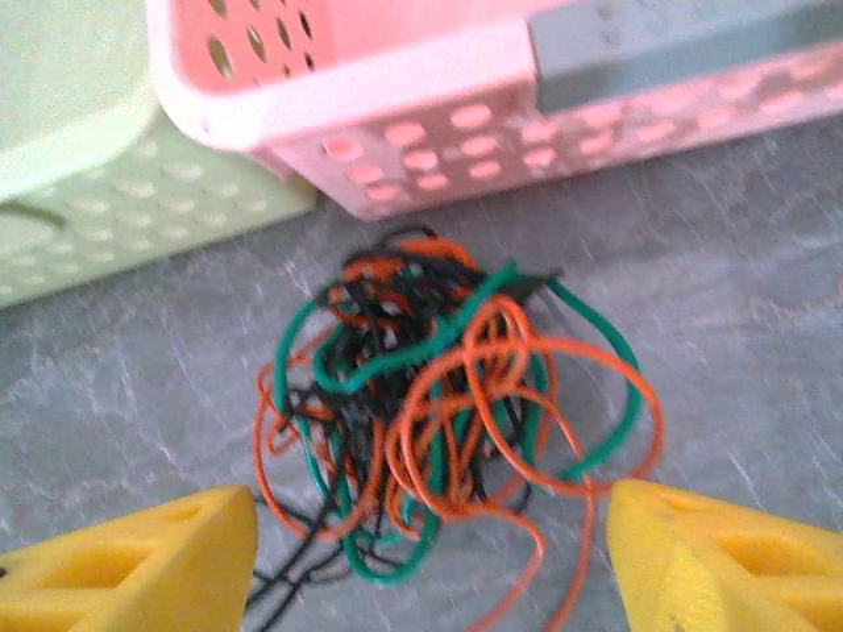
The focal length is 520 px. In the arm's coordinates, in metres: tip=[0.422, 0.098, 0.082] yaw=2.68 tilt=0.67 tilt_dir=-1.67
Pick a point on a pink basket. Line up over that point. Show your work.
Pink basket: pixel (399, 104)
Spot straight below the gripper: (468, 476)
Gap right in the image ≈ 0.002 m
Gap up in the image ≈ 0.065 m
Image right, in the arm's axes = (cos(yaw), sin(yaw)) = (cos(2.68), sin(2.68)) = (-0.895, 0.445)
Image up, in the arm's axes = (-sin(yaw), cos(yaw)) = (-0.445, -0.895)
Move = gap right · image right + gap up · image up = 0.002 · (-0.895, 0.445) + 0.065 · (-0.445, -0.895) = (-0.031, -0.057) m
Target = tip + move = (0.422, 0.098) + (-0.031, -0.057) = (0.391, 0.041) m
Length of the move = √((-0.031)² + (-0.057)²) = 0.065 m
Lined up before moving (within 0.02 m)? 0.065 ≥ 0.02, so no
